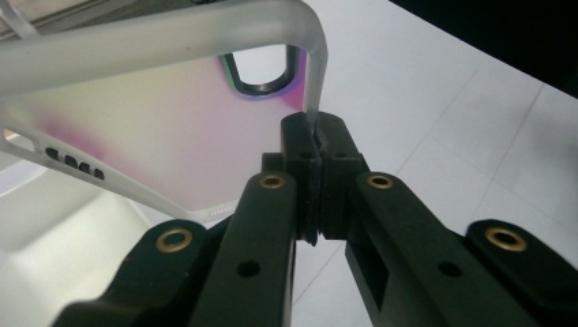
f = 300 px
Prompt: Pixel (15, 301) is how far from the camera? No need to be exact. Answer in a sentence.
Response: The depth at pixel (15, 301) is 23 cm.

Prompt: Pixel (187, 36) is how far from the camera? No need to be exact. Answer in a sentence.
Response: The depth at pixel (187, 36) is 7 cm.

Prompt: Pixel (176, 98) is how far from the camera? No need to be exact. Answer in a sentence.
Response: The depth at pixel (176, 98) is 11 cm.

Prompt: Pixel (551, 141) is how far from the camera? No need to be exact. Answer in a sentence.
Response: The depth at pixel (551, 141) is 41 cm.

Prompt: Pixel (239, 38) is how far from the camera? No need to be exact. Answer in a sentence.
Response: The depth at pixel (239, 38) is 8 cm.

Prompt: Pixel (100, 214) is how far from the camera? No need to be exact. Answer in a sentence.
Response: The depth at pixel (100, 214) is 27 cm.

